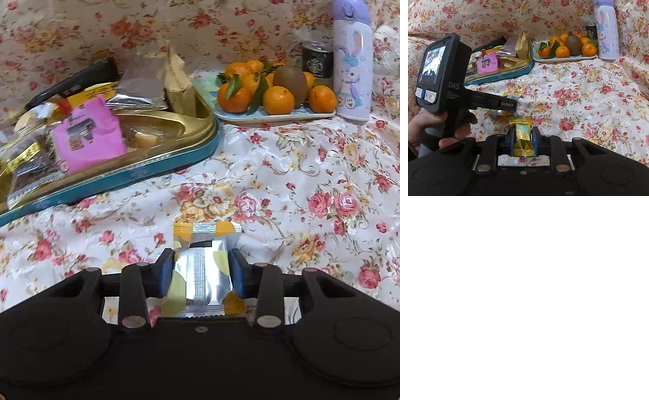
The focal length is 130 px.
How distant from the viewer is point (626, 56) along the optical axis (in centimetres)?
30.3

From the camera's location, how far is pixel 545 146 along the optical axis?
92mm

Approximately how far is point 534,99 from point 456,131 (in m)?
0.181

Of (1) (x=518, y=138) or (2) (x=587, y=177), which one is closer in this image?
(2) (x=587, y=177)

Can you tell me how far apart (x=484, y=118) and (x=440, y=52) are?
0.646ft

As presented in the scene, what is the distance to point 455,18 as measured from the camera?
0.366m

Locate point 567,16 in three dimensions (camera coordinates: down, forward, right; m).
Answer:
(-0.263, 0.363, 0.127)

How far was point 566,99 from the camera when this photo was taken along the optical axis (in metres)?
0.269

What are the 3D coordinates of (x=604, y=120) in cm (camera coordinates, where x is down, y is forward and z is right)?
(4.2, 21.2, 13.7)

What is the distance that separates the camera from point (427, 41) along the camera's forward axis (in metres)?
0.416

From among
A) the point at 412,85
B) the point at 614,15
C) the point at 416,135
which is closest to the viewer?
the point at 416,135

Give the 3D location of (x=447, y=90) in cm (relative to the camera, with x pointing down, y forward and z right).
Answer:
(-0.7, 11.5, -8.0)

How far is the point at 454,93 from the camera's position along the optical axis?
13.0 centimetres

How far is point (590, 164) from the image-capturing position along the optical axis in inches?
2.18

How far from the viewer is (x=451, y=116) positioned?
14.1 centimetres

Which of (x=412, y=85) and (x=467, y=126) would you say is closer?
(x=467, y=126)

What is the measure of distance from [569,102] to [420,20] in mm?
609

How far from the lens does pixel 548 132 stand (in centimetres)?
23.0

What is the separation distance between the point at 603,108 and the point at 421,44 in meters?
0.676

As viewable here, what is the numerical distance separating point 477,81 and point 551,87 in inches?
8.53

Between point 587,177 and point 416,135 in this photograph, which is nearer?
point 587,177

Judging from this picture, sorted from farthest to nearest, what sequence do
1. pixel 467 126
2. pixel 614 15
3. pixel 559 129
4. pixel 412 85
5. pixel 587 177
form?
pixel 412 85 → pixel 614 15 → pixel 559 129 → pixel 467 126 → pixel 587 177

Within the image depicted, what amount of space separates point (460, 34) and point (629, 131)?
0.612 metres
